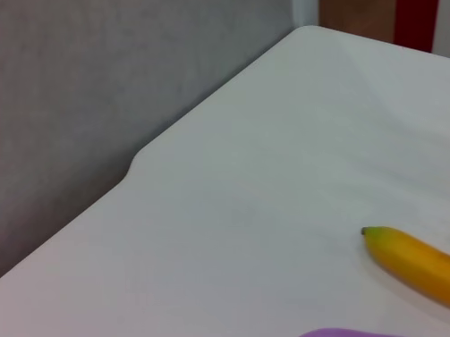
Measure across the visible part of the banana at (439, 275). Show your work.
Physical size ≈ 4.3 cm
Opposite edges: (431, 298), (447, 254)
Size in pixels = √((447 - 431)² + (298 - 254)²) = 47 px
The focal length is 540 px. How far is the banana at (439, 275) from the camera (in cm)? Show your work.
Distance = focal length · physical size / size in pixels = 540 · 4.3 / 47 = 49.4 cm
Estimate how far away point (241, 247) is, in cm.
57.8
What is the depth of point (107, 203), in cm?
66.4
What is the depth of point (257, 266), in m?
0.555
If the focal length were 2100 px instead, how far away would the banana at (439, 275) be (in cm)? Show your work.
Distance = focal length · physical size / size in pixels = 2100 · 4.3 / 47 = 192.1 cm
